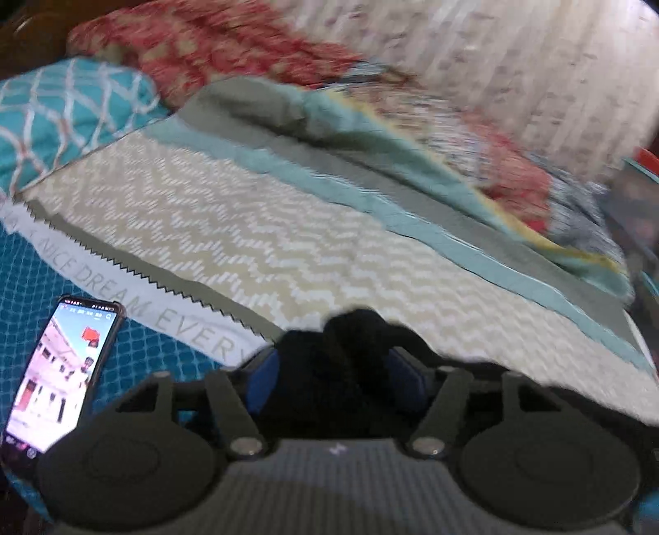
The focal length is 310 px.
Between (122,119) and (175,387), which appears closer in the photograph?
(175,387)

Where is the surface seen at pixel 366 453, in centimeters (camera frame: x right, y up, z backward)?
(0.6, -3.6, -5.8)

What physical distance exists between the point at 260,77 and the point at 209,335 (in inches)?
28.17

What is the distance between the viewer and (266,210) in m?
0.374

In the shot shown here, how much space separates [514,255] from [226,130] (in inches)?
25.40

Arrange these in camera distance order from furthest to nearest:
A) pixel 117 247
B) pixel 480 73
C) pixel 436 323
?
1. pixel 480 73
2. pixel 436 323
3. pixel 117 247

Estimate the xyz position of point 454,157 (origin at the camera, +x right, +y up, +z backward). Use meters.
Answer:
(0.259, 0.282, -0.612)

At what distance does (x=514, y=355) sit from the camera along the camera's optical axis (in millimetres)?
356

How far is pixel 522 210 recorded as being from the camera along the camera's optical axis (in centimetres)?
65.7

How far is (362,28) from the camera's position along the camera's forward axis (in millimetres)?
919

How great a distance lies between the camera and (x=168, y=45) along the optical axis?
477 millimetres

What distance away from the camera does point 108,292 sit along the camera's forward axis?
0.211 meters

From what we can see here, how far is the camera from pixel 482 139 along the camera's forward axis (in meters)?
0.666

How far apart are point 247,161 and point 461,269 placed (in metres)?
0.392

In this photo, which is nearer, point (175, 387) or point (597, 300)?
point (175, 387)

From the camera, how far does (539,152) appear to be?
3.747ft

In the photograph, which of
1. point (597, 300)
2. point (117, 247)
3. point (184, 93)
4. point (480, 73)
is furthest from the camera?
point (480, 73)

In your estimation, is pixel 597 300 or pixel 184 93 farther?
pixel 597 300

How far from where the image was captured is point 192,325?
0.219m

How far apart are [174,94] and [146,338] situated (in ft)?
1.932

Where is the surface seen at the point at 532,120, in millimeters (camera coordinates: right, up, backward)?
(889, 745, -1048)

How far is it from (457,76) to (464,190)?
81.5 cm

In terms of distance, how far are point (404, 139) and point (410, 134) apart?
0.037 m
